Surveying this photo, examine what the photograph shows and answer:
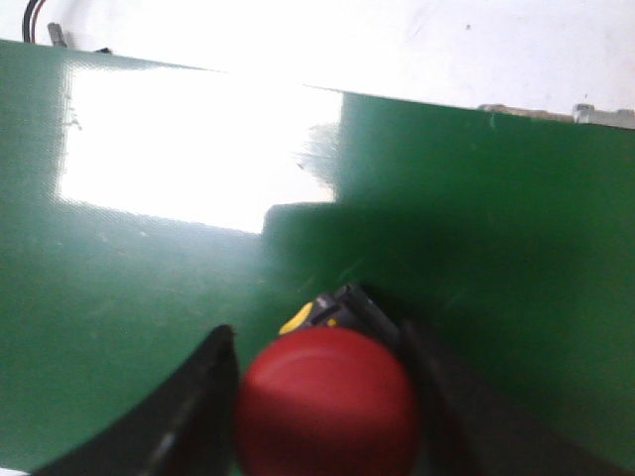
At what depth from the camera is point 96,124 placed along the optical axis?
0.574 feet

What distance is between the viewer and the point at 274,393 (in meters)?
0.091

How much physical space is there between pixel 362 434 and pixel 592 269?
0.408 feet

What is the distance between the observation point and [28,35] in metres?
0.230

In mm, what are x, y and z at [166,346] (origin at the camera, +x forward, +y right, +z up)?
(174, -52, -43)

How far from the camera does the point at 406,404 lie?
0.299ft

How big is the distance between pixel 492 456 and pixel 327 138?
0.127 metres

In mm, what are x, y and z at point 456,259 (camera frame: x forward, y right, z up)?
(173, 50, -12)

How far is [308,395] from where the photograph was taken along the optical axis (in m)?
0.090

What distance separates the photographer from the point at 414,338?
0.102 metres

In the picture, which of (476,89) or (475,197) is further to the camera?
(476,89)

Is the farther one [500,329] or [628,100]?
[628,100]

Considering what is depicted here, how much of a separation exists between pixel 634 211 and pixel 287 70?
0.530 feet

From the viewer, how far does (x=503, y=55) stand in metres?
0.244

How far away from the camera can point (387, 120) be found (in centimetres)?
17.3

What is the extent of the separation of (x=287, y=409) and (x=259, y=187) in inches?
3.85

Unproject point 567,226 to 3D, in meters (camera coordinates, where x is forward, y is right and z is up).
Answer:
(0.172, 0.088, 0.000)

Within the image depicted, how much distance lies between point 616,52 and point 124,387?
0.881 ft

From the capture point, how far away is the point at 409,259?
173mm

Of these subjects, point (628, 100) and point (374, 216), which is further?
point (628, 100)

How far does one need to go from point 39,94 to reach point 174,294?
0.280ft
